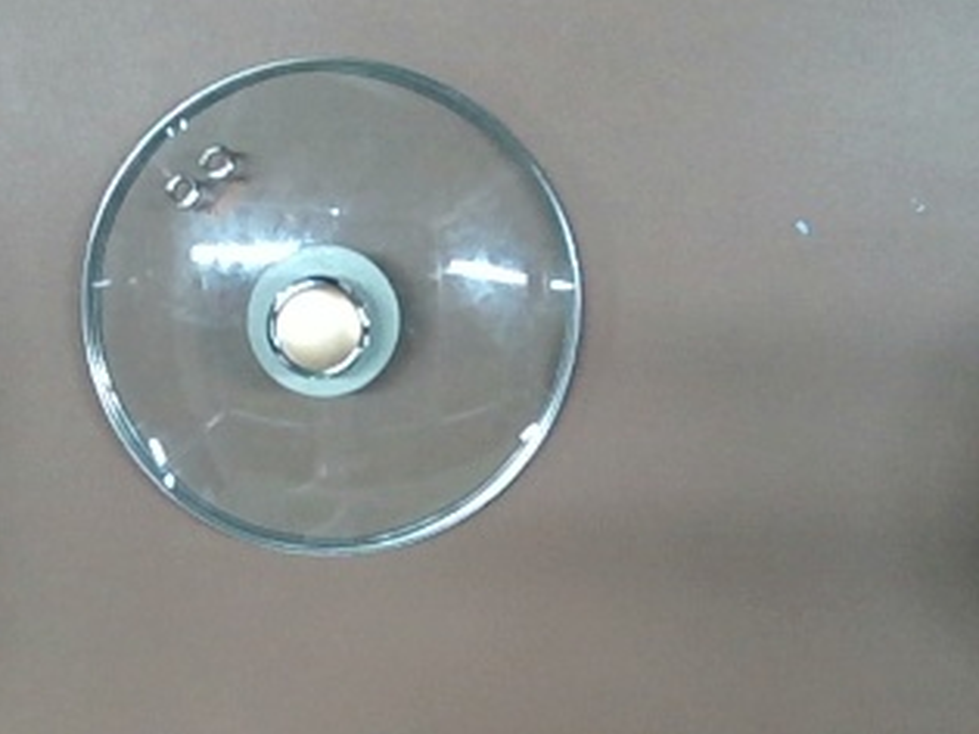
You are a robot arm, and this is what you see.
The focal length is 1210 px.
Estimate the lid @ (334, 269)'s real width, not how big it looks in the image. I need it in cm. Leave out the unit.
24.2

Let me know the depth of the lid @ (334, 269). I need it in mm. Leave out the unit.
543

